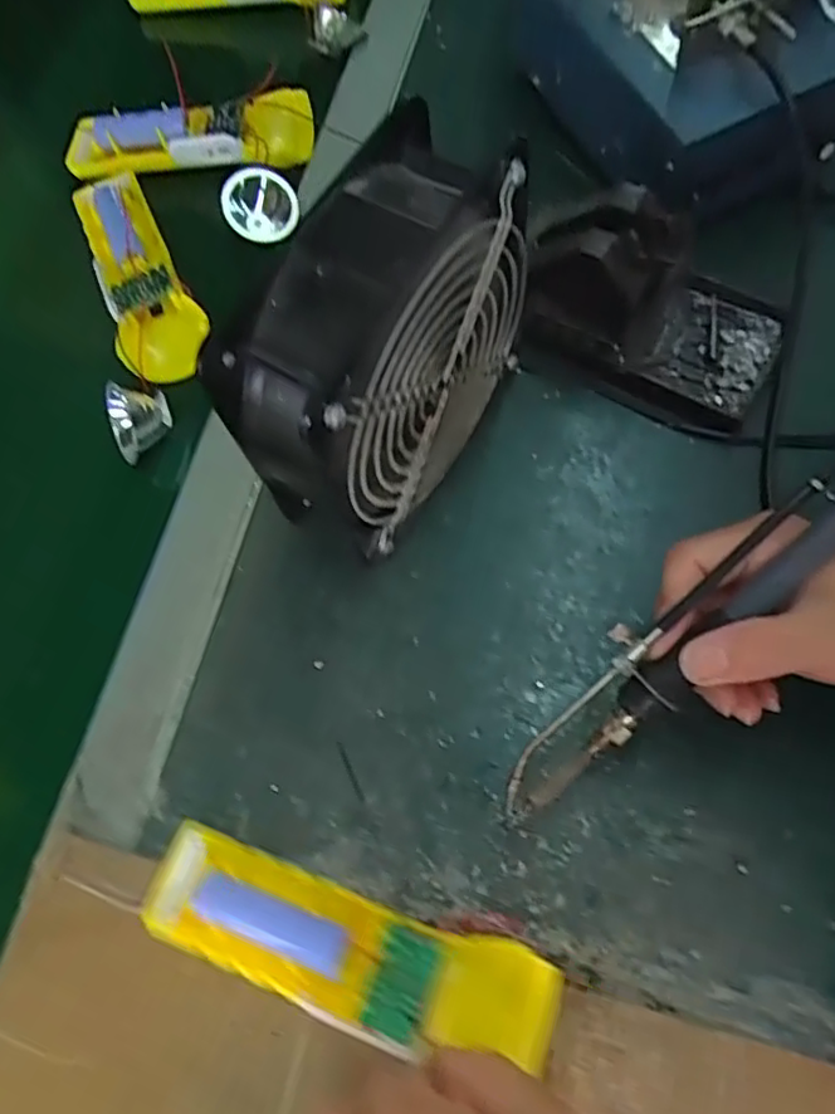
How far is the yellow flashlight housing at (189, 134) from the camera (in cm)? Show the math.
Opposite edges: (69, 142), (315, 128)
Actual size ≈ 14.7 cm
Size in pixels = sqrt((315 - 69)^2 + (142 - 128)^2) = 246 px
Focal length ≈ 760 px
Depth = focal length * actual size / size in pixels = 760 * 14.7 / 246 = 45.4 cm
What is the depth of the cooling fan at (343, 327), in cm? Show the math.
Opposite edges: (523, 147), (270, 491)
Actual size ≈ 18.5 cm
Size in pixels = sqrt((523 - 270)^2 + (491 - 147)^2) = 427 px
Depth = focal length * actual size / size in pixels = 760 * 18.5 / 427 = 32.9 cm
